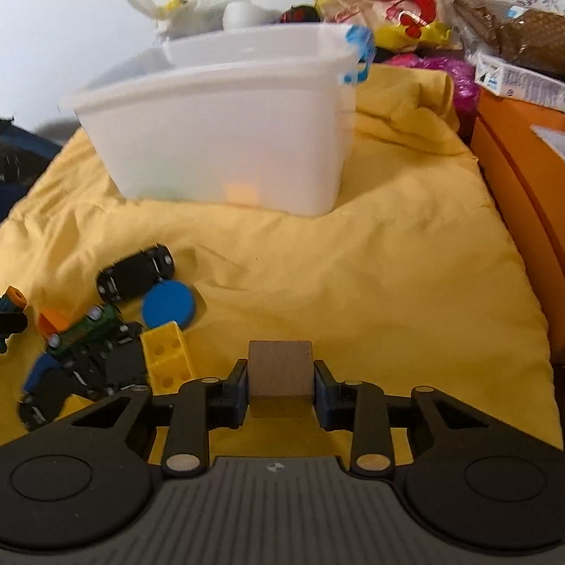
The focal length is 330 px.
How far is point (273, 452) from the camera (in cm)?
15.2
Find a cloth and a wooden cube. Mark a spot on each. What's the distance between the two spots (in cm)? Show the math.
Cloth: at (371, 283), depth ≈ 20.8 cm
Wooden cube: at (280, 370), depth ≈ 12.3 cm
Gap in the image plane ≈ 7.0 cm
Depth gap = 20.8 - 12.3 = 8.5 cm
Straight-line distance = √(gap in the image plane² + depth gap²) = √(7.0² + 8.5²) = 11.0 cm
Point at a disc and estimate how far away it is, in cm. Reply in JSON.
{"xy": [169, 303], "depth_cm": 21.0}
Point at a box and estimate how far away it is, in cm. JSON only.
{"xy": [545, 217], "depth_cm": 17.8}
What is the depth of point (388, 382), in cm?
16.5
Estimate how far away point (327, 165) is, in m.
0.229
